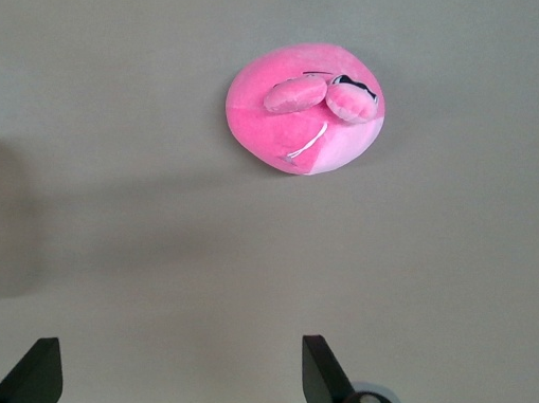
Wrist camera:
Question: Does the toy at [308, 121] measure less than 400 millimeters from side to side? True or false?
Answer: True.

